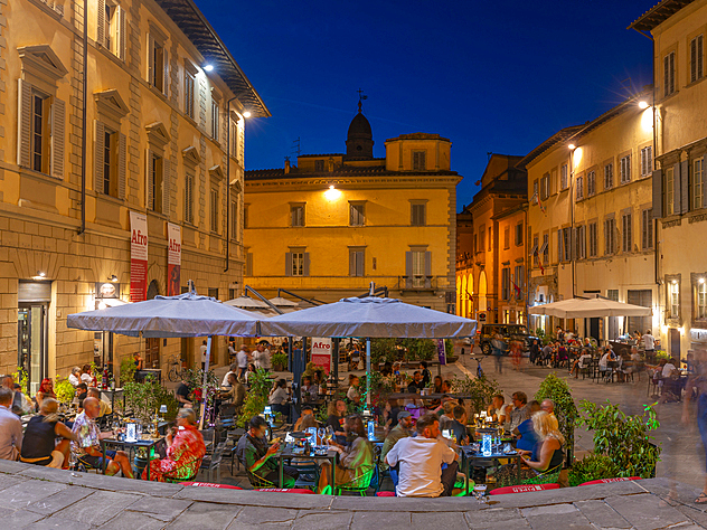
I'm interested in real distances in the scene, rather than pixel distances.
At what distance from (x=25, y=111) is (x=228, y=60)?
13.8 m

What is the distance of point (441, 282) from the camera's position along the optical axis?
141 ft

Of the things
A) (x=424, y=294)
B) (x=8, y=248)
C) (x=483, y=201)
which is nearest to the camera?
(x=8, y=248)

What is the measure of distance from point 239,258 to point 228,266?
5.41ft

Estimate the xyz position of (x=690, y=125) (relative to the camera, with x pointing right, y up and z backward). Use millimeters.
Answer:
(11304, 4671, -22339)

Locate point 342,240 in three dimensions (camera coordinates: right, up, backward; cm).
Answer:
(-63, 152, -4382)

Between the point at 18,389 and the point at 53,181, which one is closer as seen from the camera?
the point at 18,389

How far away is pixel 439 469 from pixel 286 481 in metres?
2.04

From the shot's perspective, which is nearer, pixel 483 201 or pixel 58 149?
pixel 58 149

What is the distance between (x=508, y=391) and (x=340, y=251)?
26.0 meters

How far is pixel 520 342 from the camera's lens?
28897 millimetres

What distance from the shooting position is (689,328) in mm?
22341

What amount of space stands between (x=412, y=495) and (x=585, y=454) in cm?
375

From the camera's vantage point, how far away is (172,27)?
22.8m

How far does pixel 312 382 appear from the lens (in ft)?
47.5

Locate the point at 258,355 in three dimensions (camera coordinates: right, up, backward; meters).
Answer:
(-2.72, -2.62, -20.39)

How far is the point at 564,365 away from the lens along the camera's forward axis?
81.6ft

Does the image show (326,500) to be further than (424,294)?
No

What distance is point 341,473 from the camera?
24.0 feet

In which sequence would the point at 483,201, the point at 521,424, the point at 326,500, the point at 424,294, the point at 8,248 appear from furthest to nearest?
the point at 483,201 > the point at 424,294 > the point at 8,248 > the point at 521,424 > the point at 326,500

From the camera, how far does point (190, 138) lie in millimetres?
24768

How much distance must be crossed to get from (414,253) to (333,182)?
6.76 meters

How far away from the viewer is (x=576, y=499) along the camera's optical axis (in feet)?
18.2
